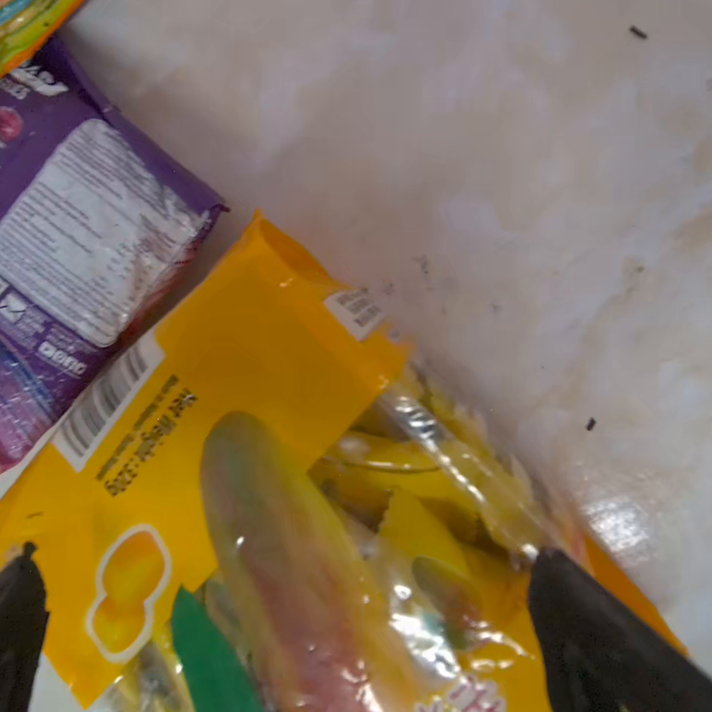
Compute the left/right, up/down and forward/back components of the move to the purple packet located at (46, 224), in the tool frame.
79 millimeters to the left, 31 millimeters up, 102 millimeters forward

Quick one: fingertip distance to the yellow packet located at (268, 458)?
32 millimeters

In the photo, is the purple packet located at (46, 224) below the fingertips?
no

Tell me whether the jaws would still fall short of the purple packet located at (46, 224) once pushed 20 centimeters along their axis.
no

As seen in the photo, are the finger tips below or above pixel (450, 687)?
above

